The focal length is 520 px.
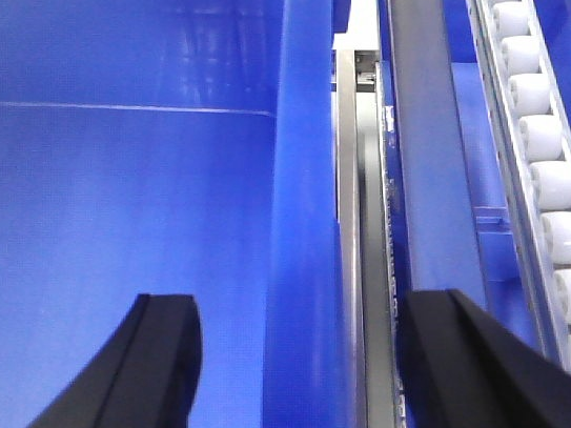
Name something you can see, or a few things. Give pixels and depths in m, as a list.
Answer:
- roller track [547, 160]: 0.330 m

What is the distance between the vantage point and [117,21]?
0.851 feet

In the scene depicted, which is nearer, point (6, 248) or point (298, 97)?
point (298, 97)

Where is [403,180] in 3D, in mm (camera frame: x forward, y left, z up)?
(300, -69, 20)

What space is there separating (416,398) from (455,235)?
0.198 m

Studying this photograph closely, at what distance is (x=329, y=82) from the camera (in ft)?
0.534

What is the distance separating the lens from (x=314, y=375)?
4.88 inches

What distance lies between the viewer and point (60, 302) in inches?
11.47

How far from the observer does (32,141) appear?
0.322 m

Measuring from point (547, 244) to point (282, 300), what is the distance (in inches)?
8.86

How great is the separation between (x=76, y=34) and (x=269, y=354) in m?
0.221

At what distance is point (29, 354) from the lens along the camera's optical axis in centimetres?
27.8

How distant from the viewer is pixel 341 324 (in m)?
0.133

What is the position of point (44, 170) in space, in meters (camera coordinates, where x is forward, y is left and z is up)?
(0.318, 0.146, 0.026)

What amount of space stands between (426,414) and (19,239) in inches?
10.74

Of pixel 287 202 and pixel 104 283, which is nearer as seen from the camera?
pixel 287 202

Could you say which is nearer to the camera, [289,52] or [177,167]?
[289,52]

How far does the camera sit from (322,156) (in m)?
0.156
